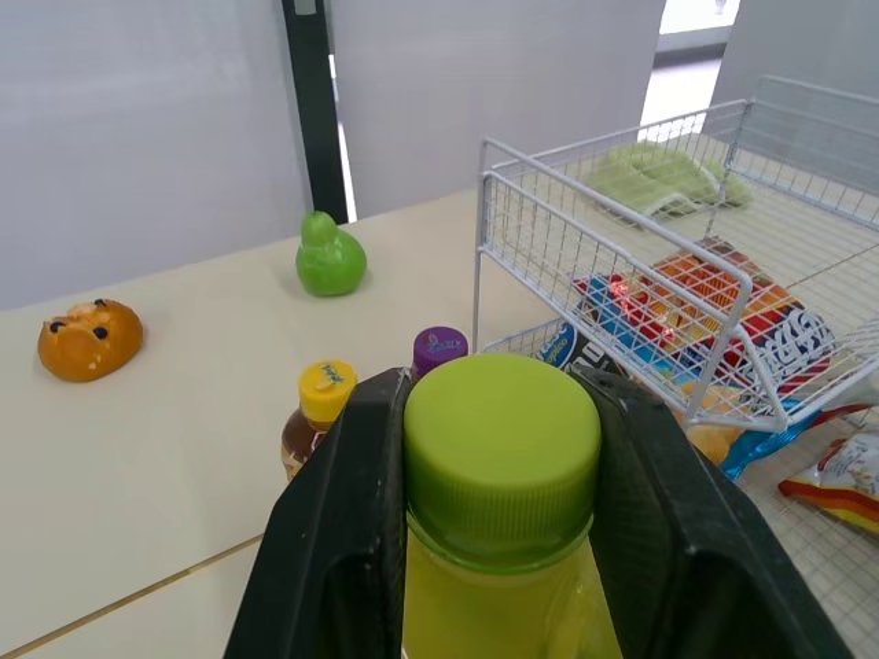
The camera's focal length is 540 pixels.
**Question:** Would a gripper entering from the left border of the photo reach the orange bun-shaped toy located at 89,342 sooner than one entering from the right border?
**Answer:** yes

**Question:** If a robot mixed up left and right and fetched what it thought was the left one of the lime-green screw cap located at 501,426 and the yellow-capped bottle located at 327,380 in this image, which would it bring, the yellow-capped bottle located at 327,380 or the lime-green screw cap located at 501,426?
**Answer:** the lime-green screw cap

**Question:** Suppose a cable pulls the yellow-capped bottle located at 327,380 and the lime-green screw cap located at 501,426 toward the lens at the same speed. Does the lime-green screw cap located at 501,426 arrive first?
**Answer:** yes

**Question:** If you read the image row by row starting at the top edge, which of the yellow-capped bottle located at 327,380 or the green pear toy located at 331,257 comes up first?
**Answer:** the green pear toy

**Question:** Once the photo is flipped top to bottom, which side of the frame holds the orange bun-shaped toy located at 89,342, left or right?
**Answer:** left

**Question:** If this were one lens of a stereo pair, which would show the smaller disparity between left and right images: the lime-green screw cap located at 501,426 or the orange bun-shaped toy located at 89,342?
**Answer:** the orange bun-shaped toy

